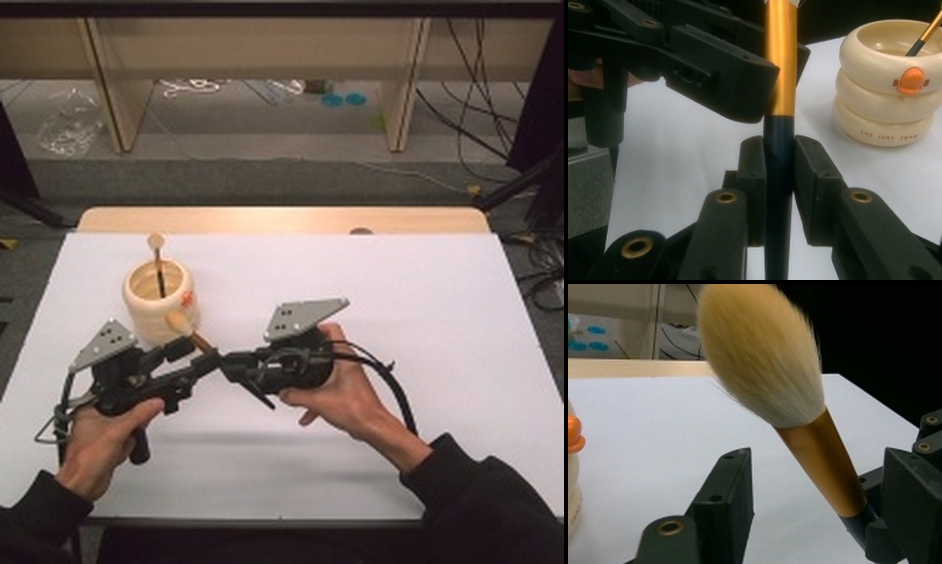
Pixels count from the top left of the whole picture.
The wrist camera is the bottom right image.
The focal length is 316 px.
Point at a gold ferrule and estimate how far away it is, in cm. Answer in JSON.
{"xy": [826, 470], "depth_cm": 9.3}
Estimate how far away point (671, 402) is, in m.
0.39
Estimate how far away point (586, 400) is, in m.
0.34
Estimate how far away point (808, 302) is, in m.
1.36
